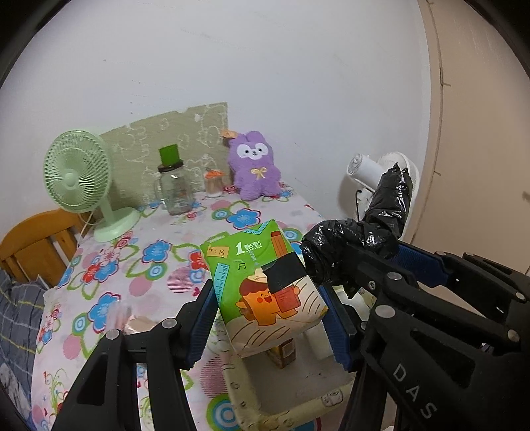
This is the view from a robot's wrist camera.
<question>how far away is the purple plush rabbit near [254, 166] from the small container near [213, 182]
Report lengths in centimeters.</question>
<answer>around 13.2 cm</answer>
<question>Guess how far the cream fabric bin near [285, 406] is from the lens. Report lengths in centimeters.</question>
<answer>around 15.8 cm</answer>
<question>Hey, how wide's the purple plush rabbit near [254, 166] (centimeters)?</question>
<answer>around 11.9 cm</answer>
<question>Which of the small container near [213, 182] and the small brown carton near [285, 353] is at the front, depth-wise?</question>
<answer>the small brown carton</answer>
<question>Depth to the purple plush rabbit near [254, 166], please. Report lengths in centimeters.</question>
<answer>around 54.2 cm</answer>
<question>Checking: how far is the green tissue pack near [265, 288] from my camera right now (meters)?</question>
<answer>around 0.102 m</answer>
